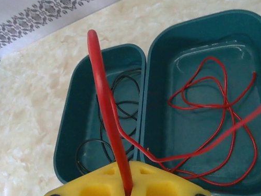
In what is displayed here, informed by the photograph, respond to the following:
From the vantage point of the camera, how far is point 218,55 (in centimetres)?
34.1

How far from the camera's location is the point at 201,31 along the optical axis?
32.7cm

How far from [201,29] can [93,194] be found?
0.314 m

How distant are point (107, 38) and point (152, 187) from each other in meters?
0.469

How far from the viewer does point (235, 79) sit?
1.030 ft

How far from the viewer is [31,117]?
1.757 ft

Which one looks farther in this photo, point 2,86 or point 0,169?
point 2,86

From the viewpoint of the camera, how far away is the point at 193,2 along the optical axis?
1.349 ft

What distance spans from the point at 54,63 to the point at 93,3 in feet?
0.655

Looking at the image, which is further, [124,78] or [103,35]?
[103,35]

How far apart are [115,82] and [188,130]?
17.6cm

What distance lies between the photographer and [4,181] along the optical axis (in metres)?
0.496

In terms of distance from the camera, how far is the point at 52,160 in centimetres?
44.3

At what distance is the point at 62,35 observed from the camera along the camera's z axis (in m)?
0.613

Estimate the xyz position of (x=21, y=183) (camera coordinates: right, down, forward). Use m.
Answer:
(-0.253, 0.197, 0.466)

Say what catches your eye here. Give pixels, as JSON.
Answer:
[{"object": "red cable", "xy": [106, 108]}]

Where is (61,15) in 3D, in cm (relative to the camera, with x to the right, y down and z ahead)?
(-20.0, -24.0, 58.4)
